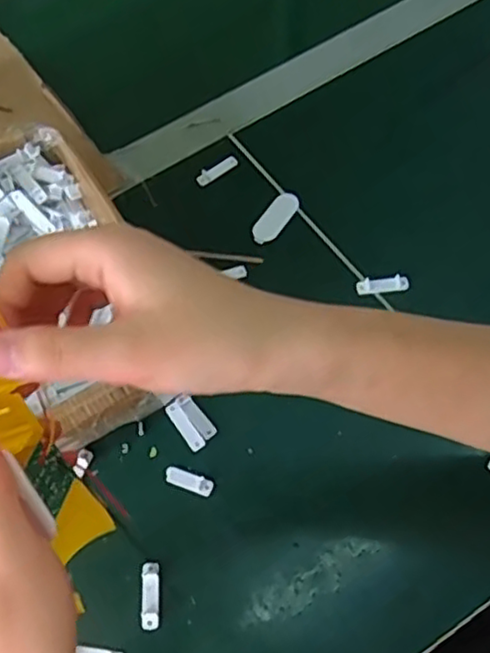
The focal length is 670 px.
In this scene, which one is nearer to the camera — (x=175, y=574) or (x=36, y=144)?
(x=175, y=574)

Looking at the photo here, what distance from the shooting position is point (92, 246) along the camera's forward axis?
24.5 centimetres

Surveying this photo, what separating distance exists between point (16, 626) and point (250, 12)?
3.535 ft

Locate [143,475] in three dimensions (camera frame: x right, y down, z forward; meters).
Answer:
(-0.067, 0.098, 0.434)

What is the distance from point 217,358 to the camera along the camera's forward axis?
0.796 feet

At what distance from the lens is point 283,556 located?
0.407m

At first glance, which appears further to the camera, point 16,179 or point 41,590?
point 16,179

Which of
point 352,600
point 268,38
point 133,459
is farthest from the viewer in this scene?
point 268,38

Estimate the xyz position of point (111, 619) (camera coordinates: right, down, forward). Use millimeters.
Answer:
(-79, 174, 388)

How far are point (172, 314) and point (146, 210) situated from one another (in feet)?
1.046

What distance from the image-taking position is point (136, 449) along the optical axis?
0.443 metres

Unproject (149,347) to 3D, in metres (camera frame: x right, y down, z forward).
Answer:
(-0.034, 0.008, 0.237)

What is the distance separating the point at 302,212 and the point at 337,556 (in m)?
0.261

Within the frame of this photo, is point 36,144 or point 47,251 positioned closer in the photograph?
point 47,251

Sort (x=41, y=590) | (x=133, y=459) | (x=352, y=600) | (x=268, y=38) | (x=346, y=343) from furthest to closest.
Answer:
1. (x=268, y=38)
2. (x=133, y=459)
3. (x=352, y=600)
4. (x=346, y=343)
5. (x=41, y=590)

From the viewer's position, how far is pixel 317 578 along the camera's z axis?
39.9 centimetres

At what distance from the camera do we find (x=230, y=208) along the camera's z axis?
535mm

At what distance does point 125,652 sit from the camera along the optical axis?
0.381 m

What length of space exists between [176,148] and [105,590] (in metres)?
0.353

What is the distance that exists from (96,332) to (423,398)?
0.146 meters

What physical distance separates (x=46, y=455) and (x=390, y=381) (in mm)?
147

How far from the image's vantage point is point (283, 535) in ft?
1.359

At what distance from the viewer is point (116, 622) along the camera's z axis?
388 millimetres
